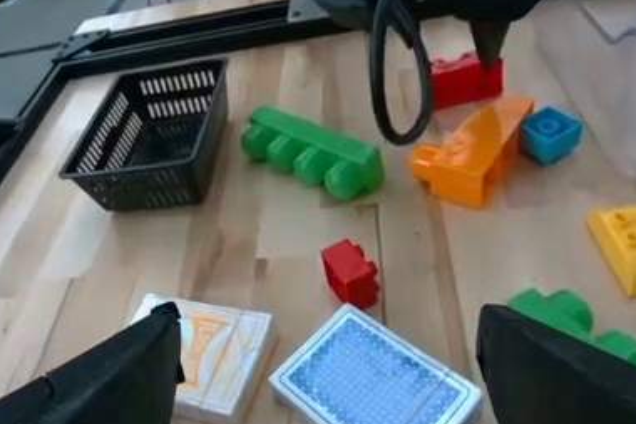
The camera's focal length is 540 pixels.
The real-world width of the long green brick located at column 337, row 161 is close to 44 millimeters.
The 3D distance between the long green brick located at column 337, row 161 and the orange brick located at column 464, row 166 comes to 90 millimeters.
